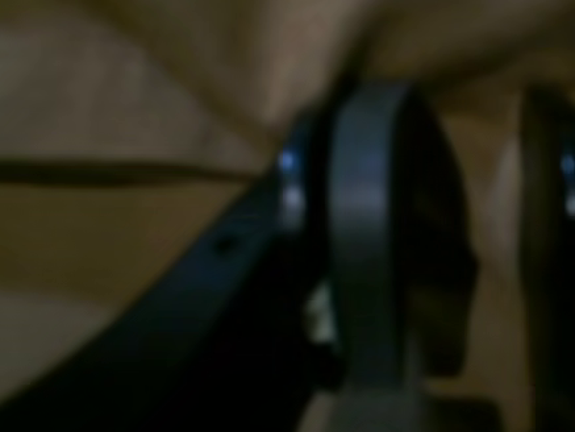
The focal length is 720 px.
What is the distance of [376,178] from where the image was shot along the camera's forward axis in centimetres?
8.7

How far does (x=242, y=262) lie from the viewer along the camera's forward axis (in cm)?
8.1

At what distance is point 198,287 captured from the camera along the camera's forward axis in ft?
0.258

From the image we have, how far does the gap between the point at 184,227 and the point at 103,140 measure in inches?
0.74

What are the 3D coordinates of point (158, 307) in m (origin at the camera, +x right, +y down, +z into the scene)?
(-0.012, 0.009, 0.077)

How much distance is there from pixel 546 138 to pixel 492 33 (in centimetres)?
1.9

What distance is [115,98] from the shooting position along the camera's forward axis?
12.5 cm

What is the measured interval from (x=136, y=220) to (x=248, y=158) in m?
0.022

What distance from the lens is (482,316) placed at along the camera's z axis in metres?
0.108

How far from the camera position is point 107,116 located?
12.5 centimetres

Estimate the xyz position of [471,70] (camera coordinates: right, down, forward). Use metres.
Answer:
(0.028, -0.022, 0.107)

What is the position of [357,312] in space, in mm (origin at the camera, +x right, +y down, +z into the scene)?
(9, 12, 91)

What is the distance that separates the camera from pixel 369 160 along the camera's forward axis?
0.288 ft

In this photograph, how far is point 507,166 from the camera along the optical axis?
10.6cm

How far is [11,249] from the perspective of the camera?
0.134 m
